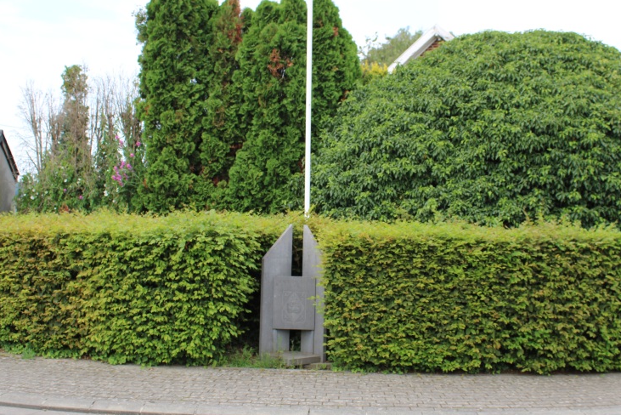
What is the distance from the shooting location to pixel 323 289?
8.49 m

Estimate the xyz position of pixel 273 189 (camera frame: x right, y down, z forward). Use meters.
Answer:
(-0.85, -0.42, 14.80)

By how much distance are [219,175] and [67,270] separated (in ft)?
22.5

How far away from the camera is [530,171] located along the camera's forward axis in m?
10.3

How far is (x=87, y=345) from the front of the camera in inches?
350

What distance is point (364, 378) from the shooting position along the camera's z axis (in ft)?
25.6

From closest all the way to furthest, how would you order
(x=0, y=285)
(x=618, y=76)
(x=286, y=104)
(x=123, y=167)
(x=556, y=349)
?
(x=556, y=349) < (x=0, y=285) < (x=618, y=76) < (x=286, y=104) < (x=123, y=167)

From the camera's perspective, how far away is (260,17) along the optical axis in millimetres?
15467

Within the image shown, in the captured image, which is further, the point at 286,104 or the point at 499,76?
the point at 286,104

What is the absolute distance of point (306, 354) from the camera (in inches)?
346

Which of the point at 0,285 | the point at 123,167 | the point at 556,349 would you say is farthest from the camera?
the point at 123,167

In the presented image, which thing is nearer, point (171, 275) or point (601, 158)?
point (171, 275)

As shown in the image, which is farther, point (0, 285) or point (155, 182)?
point (155, 182)

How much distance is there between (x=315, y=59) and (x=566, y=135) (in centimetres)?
672

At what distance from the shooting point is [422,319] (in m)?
7.98

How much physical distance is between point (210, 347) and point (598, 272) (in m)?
5.05

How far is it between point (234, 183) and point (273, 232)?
5973mm

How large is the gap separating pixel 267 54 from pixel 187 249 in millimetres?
7668

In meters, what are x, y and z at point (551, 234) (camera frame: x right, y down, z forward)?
(3.06, 0.34, 7.95)

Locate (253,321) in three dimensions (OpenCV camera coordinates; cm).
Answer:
(-83, 167, 942)

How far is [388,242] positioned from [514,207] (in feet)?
10.4

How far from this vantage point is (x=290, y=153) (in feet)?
48.5

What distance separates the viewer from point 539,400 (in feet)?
22.4
